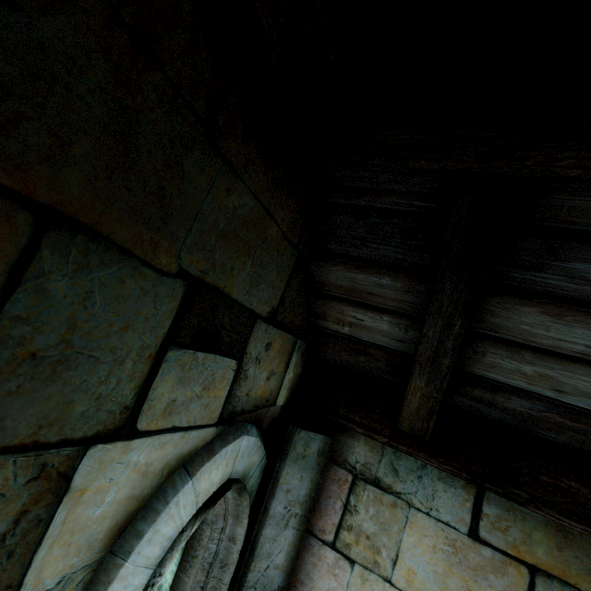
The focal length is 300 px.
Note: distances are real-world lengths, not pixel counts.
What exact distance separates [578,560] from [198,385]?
2.07 m

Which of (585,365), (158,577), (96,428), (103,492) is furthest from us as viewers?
(585,365)

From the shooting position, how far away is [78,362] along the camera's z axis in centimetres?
74

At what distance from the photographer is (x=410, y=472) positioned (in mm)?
1831

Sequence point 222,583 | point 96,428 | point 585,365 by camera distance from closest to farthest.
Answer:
point 96,428, point 585,365, point 222,583

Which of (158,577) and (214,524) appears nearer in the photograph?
(158,577)

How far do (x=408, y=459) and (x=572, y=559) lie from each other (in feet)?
2.73

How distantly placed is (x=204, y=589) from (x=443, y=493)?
1.50 meters

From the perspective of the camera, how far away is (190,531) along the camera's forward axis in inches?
48.8

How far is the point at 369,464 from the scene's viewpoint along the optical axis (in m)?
1.92

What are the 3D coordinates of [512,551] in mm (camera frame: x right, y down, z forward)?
(1154, 1360, 1568)

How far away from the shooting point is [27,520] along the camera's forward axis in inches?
28.6

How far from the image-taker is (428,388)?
162 centimetres

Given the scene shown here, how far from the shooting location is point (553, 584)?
4.86ft

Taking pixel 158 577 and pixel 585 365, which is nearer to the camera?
pixel 158 577

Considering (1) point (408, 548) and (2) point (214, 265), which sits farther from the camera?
(1) point (408, 548)

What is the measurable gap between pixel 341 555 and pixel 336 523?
166mm

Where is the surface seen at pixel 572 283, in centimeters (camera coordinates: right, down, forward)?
(112, -5, 120)

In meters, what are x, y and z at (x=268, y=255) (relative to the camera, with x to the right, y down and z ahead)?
(-0.13, -0.19, 1.41)

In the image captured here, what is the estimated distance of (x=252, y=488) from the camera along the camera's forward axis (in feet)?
5.85

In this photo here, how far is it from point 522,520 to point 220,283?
79.4 inches

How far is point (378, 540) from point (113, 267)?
2.10m

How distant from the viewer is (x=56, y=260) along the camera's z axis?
65 centimetres
